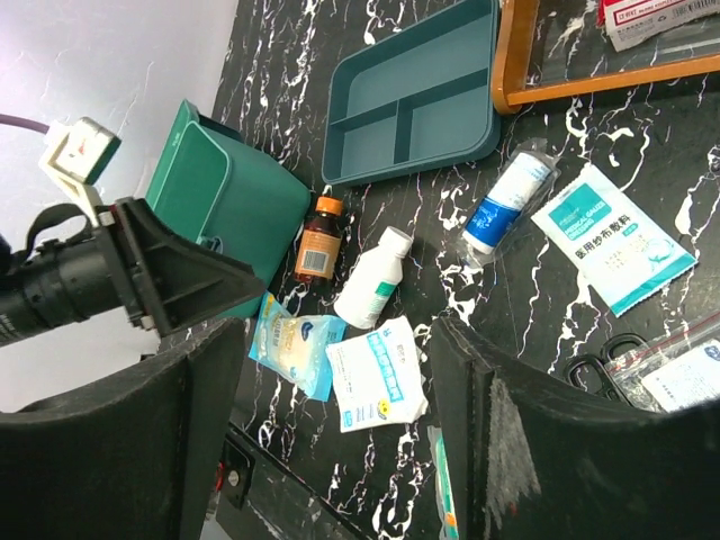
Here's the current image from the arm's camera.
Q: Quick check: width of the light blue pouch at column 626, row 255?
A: 5.6 cm.
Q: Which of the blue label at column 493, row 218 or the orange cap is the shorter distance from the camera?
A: The blue label.
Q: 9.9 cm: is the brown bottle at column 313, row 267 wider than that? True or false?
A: False.
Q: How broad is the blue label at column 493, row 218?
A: 2.8 cm.
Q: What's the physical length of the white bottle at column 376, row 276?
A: 10.1 cm.
